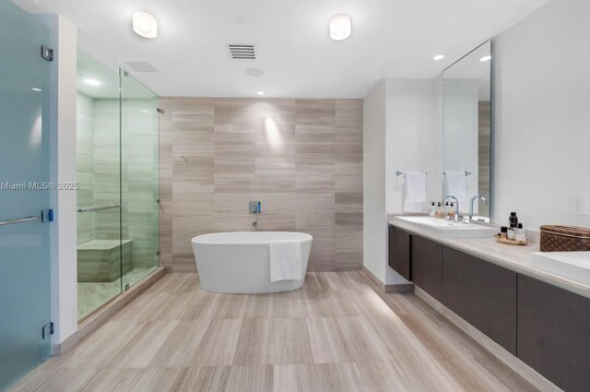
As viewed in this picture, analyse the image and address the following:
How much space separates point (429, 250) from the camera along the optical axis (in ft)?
7.70

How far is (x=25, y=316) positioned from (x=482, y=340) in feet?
10.6

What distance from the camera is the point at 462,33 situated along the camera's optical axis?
2.17m

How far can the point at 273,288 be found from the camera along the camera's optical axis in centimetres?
307

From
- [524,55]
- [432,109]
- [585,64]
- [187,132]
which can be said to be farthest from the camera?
[187,132]

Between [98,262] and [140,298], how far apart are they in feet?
2.09

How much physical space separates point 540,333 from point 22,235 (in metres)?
3.04

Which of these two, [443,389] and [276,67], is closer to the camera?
[443,389]

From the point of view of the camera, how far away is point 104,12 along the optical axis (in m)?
1.81

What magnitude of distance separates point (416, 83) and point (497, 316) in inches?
97.7

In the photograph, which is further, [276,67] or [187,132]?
[187,132]

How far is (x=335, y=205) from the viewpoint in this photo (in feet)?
12.6

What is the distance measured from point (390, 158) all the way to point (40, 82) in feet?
10.3

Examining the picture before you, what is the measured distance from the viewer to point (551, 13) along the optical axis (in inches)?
71.8

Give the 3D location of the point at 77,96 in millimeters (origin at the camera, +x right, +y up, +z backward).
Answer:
(-1813, 827, -2127)

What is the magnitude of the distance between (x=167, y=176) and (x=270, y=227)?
161 cm

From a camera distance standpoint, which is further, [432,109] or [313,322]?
[432,109]

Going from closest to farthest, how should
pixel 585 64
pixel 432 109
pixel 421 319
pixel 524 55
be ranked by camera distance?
pixel 585 64
pixel 524 55
pixel 421 319
pixel 432 109

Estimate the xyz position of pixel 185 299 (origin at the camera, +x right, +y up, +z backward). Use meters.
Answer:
(-1.20, -1.12, -2.91)

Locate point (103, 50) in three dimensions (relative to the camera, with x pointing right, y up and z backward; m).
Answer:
(-1.77, 1.34, -2.35)

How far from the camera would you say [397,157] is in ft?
10.1

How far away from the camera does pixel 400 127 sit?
3079 mm

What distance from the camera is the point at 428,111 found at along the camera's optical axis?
10.2ft
